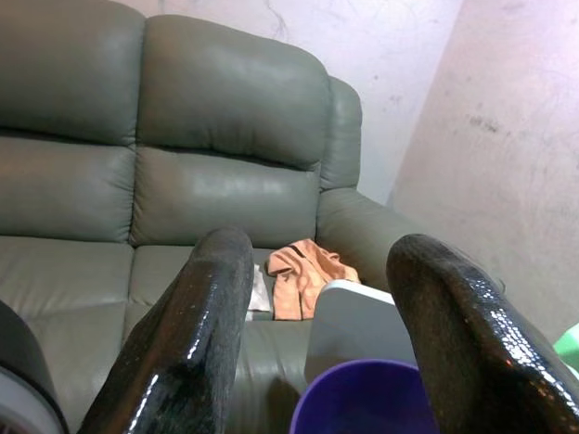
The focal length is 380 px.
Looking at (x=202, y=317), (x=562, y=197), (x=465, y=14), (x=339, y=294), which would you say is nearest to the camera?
(x=202, y=317)

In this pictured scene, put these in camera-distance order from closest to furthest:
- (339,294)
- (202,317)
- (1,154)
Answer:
(202,317) < (339,294) < (1,154)

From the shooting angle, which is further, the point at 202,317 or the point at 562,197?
the point at 562,197

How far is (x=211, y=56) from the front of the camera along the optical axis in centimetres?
96.7

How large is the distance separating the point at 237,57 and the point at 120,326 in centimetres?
72.1

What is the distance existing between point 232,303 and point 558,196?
1.24 metres

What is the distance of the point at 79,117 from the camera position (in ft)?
2.95

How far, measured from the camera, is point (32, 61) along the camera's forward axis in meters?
0.84

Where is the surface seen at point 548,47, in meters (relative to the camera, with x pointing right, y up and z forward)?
(0.774, 0.505, 1.104)

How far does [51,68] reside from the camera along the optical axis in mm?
855

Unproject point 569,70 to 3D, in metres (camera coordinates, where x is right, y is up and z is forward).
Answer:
(0.790, 0.415, 1.045)

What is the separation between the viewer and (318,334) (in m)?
0.60

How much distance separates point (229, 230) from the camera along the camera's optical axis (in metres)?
0.10

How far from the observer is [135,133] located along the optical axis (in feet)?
3.18

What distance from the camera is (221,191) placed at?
3.326 ft

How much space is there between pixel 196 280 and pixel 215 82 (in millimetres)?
982

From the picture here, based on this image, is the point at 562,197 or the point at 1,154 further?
the point at 562,197

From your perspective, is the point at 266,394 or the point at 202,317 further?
the point at 266,394

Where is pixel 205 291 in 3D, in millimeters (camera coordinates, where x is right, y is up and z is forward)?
(-15, -13, 67)

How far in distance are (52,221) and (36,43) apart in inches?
15.80

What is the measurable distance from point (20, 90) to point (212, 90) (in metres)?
0.43

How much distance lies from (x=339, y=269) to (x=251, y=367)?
1.184 feet

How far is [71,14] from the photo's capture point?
34.68 inches
